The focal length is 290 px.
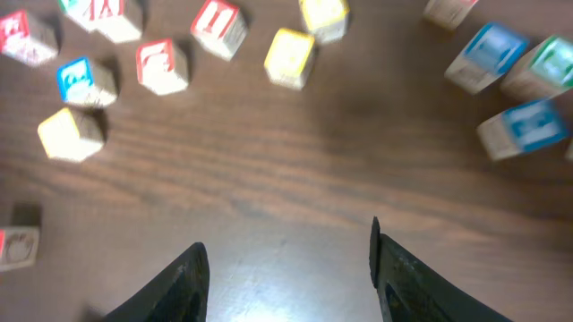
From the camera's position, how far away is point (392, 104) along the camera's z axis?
0.23 meters

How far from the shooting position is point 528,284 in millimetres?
201

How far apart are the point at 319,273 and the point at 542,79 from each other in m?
0.20

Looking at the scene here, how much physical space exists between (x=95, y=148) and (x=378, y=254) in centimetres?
26.4

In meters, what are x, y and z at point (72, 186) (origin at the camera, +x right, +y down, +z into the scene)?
(-0.192, 0.025, 0.262)

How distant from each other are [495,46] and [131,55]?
302mm

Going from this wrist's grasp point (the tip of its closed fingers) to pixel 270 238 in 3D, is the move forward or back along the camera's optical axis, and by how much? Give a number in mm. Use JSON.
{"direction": "forward", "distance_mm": 136}

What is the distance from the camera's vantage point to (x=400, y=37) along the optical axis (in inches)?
9.50

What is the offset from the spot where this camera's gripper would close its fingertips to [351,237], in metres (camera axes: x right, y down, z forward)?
(0.052, 0.025, 0.128)

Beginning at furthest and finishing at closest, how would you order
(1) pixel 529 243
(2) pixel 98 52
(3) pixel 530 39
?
(2) pixel 98 52 > (3) pixel 530 39 > (1) pixel 529 243

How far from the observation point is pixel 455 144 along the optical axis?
0.730 ft

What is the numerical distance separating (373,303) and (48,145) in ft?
0.94

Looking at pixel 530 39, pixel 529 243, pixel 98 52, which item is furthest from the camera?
pixel 98 52

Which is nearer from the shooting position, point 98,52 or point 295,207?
point 295,207

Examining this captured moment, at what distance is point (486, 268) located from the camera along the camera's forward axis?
206 millimetres

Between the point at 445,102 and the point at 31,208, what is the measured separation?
1.221 feet

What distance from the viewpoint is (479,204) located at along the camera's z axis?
21.4 centimetres

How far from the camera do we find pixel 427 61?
235 millimetres

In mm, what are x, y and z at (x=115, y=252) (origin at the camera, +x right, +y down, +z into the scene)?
(-144, 80, 247)

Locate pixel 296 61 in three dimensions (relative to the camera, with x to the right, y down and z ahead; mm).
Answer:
(10, -74, 218)

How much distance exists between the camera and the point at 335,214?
227 mm

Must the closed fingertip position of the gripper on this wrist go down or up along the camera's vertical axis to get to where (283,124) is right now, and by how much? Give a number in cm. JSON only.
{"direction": "up", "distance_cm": 6.4}

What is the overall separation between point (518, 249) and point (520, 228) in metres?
0.01

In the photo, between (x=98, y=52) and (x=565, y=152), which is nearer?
(x=565, y=152)

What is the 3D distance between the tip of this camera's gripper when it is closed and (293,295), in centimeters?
14.5

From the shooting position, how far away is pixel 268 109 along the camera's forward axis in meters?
0.25
